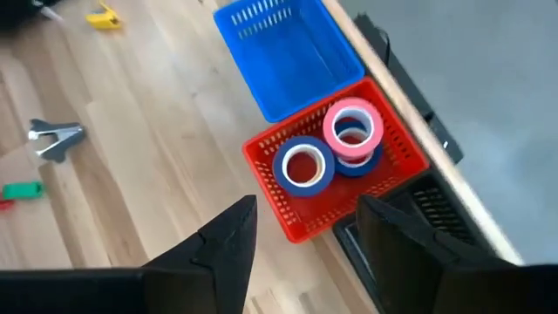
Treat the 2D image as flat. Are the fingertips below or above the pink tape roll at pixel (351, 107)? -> below
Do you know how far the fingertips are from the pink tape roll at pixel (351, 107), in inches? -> 7.9 inches
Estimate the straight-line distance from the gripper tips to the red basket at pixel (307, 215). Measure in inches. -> 8.6 inches
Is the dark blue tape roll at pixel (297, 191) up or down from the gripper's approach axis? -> down
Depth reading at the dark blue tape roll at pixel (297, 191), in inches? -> 11.0 inches
